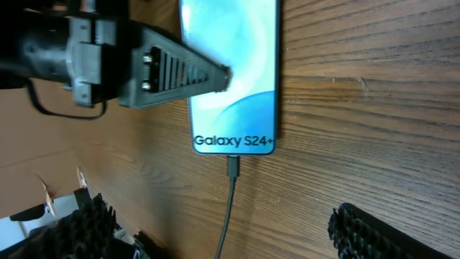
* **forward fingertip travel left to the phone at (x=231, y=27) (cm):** 12.8
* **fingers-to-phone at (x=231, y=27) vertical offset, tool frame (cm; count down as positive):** -6.7
